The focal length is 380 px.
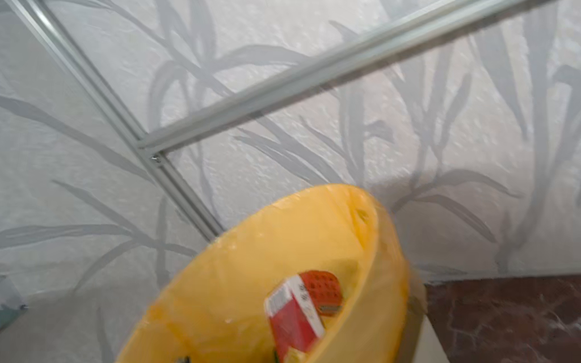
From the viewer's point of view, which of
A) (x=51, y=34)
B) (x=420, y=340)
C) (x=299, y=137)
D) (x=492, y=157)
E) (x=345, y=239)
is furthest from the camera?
(x=51, y=34)

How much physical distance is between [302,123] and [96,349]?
0.52m

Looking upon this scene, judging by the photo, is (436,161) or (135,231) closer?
(436,161)

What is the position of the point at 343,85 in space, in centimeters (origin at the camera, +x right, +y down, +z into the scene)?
(7.7, -12.7, 53.5)

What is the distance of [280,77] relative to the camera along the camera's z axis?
553 mm

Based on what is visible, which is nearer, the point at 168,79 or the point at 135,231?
the point at 168,79

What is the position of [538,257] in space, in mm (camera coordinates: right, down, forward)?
(368, 108, 508)

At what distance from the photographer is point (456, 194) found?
537mm

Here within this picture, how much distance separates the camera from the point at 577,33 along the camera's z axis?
1.111ft

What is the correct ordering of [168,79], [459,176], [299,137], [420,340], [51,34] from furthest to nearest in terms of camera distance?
[51,34] → [168,79] → [299,137] → [459,176] → [420,340]

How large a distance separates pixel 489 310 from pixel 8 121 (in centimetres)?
80.9

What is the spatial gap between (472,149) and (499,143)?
0.123ft

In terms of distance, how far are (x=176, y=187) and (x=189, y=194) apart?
1.18 inches

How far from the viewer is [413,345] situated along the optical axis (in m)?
0.29

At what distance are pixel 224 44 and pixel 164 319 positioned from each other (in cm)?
37.1

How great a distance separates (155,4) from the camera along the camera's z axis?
631mm

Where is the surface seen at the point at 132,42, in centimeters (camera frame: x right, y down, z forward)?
(-25.2, -21.9, 71.1)

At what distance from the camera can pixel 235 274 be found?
0.48m

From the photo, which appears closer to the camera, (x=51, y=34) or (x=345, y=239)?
(x=345, y=239)

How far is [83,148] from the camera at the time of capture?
80.2 centimetres

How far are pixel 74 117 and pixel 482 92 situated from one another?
71.5 cm

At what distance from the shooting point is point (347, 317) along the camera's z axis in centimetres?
24.1

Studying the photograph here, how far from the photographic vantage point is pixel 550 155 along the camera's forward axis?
42.6cm
